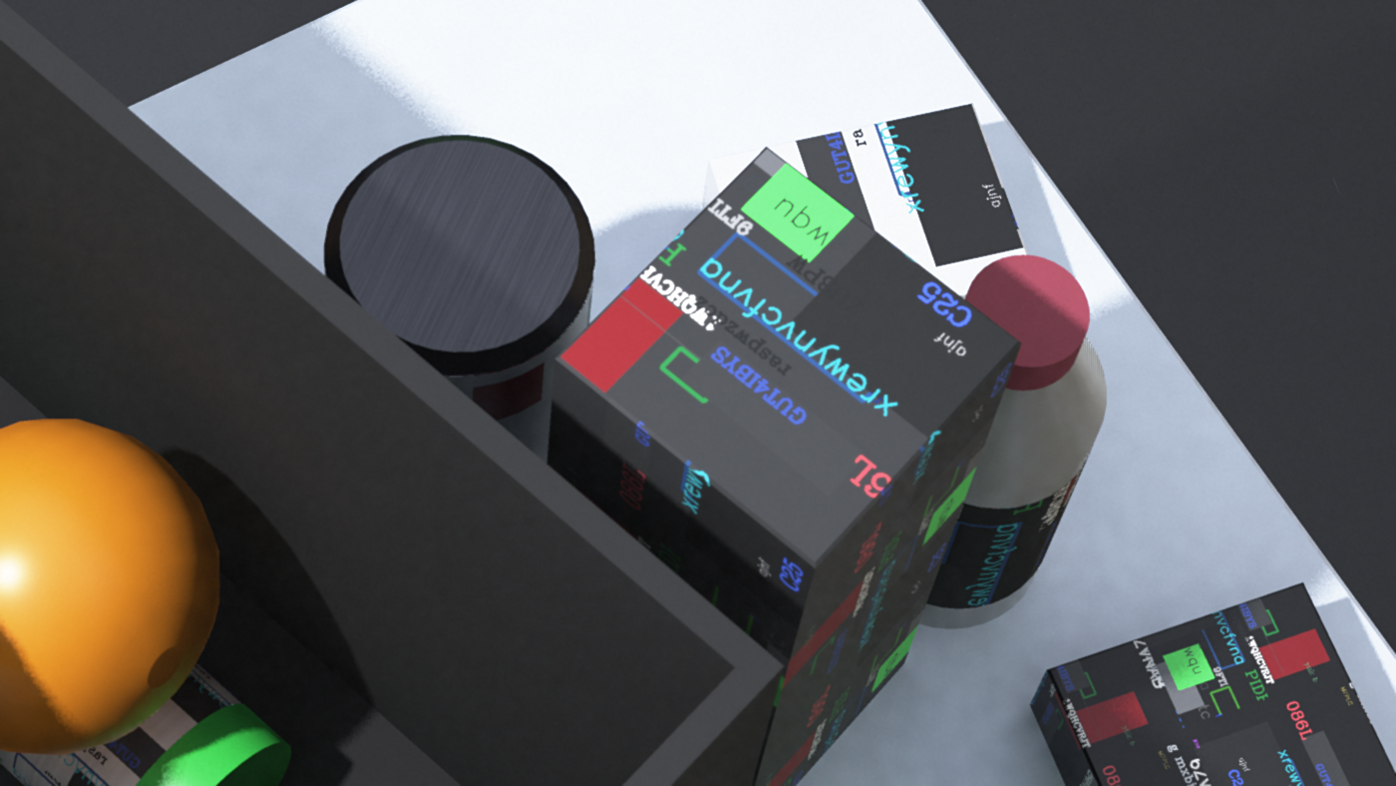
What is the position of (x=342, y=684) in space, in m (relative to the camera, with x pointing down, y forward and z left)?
(0.077, 0.871, 0.094)

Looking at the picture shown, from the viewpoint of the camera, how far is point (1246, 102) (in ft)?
6.280

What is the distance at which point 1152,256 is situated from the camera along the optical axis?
1.865 m

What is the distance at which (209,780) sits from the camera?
80.4 centimetres

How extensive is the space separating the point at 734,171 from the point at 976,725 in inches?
6.63

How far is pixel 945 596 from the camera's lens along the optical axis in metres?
0.874

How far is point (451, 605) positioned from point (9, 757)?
140 millimetres

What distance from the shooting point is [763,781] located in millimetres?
819

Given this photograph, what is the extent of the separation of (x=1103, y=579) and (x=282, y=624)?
22.4cm

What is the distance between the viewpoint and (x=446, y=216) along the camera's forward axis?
79.9cm

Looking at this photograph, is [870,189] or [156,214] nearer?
[156,214]

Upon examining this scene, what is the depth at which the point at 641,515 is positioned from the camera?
0.733m

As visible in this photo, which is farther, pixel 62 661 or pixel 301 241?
pixel 301 241

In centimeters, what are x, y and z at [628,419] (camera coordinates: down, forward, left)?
(0.6, 69.8, 1.5)

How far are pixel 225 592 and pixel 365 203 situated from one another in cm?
13.6

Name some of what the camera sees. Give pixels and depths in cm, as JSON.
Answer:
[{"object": "box", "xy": [787, 436], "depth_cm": 69.7}]

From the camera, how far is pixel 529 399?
2.661 ft

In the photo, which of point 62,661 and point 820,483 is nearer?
point 820,483
